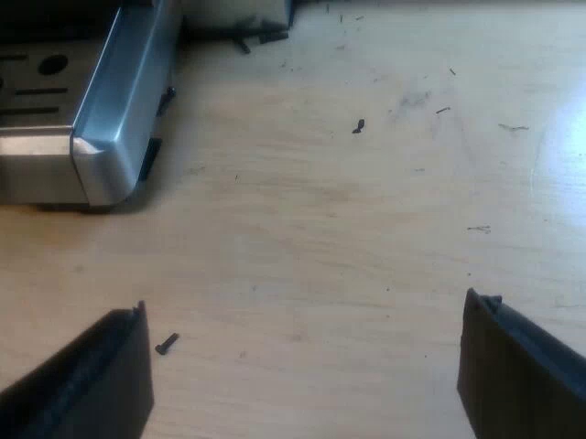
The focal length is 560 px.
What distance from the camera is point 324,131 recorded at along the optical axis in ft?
1.25

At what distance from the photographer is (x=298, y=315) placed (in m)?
0.31

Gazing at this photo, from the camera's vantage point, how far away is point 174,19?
401mm

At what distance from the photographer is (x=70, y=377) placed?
7.7 centimetres

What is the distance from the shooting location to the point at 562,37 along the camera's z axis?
0.40 meters

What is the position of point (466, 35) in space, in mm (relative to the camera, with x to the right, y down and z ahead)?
(122, -144, 417)

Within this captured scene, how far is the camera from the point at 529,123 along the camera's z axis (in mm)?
363

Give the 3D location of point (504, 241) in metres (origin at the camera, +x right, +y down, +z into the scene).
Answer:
(0.115, 0.007, 0.318)

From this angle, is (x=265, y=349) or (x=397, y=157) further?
(x=397, y=157)

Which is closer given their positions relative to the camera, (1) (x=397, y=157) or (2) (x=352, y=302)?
(2) (x=352, y=302)

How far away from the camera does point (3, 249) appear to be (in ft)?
1.17

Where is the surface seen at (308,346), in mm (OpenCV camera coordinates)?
(4, 62, 297)

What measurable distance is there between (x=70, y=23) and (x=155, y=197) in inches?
5.10

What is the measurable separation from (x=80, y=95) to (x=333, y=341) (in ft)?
0.67

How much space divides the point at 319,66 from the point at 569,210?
0.659 feet

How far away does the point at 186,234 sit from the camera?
1.135 feet

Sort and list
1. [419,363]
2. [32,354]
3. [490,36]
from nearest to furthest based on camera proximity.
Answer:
[419,363] → [32,354] → [490,36]

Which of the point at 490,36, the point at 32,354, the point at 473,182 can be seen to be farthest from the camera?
the point at 490,36

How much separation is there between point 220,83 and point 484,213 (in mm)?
213

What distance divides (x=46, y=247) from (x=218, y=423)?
0.16 m

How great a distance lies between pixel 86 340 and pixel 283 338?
0.22 m

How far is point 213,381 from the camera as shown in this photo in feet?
0.96

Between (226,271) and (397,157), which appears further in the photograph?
(397,157)
